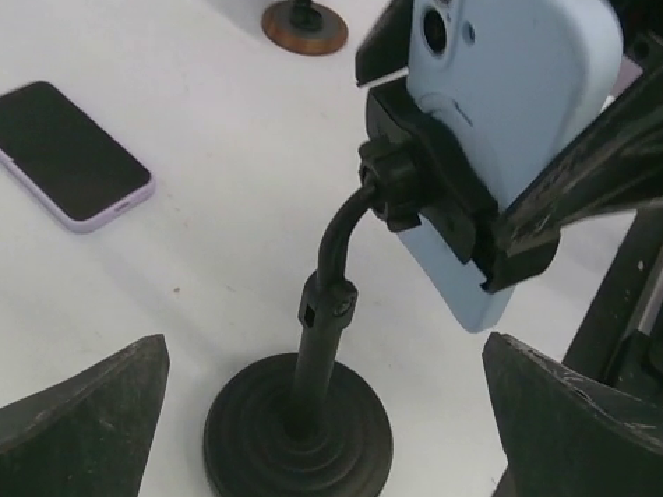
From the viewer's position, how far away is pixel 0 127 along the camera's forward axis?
1.375ft

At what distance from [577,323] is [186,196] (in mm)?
325

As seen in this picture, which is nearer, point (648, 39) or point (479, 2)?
point (479, 2)

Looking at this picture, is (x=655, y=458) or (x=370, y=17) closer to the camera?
(x=655, y=458)

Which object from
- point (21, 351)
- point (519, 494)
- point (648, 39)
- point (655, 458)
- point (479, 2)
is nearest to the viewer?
point (655, 458)

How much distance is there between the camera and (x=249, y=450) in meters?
0.304

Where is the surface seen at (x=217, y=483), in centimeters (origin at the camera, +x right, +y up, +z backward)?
(-6.3, -13.0, -29.6)

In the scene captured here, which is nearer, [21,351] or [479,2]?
[479,2]

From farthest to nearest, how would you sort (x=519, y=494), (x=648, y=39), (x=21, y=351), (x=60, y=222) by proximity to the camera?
(x=60, y=222) > (x=21, y=351) > (x=648, y=39) > (x=519, y=494)

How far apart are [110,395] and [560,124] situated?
12.4 centimetres

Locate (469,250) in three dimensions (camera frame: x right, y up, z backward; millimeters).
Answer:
(46, -1, -181)

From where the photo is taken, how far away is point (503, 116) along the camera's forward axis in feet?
0.520

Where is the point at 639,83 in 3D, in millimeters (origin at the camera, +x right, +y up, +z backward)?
(77, 41, -136)

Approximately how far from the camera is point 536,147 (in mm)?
150

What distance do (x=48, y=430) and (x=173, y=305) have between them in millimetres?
292

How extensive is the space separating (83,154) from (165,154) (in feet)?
0.204

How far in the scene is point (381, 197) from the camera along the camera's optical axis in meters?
0.192

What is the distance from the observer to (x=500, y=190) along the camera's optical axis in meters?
0.172

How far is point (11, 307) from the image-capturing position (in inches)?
13.63

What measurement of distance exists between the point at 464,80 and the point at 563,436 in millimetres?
112

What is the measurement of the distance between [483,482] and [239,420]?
0.161m

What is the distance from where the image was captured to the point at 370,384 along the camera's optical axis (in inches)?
14.39

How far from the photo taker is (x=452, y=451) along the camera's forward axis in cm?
34.9
